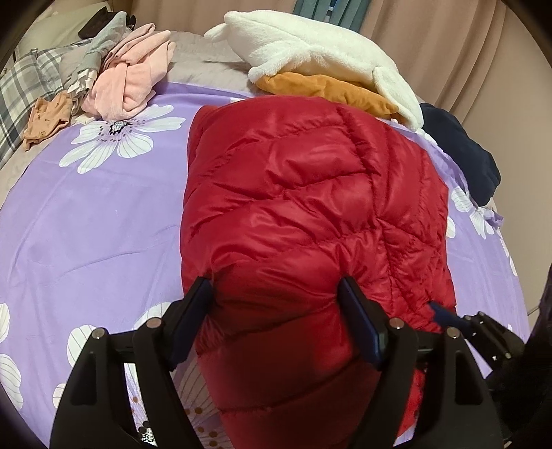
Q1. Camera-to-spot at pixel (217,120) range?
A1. I'd say 134 millimetres.

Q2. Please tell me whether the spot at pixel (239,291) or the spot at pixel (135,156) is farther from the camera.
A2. Looks like the spot at pixel (135,156).

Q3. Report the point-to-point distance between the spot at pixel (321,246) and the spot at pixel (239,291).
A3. Estimated: 45 millimetres.

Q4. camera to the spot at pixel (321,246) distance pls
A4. It's roughly 102 millimetres from the lens.

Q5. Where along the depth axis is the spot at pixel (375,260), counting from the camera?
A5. Somewhere near 111 millimetres.

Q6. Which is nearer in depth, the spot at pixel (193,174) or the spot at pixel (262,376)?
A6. The spot at pixel (262,376), it seems.

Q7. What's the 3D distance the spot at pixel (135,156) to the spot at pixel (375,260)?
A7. Approximately 335 millimetres.

